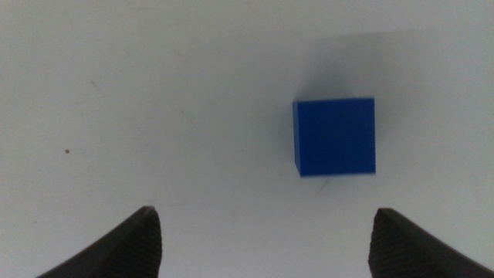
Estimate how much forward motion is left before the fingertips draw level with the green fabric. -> No green fabric in view, so I can't say.
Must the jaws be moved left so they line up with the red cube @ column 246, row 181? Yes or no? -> This image doesn't seem to have a red cube in it.
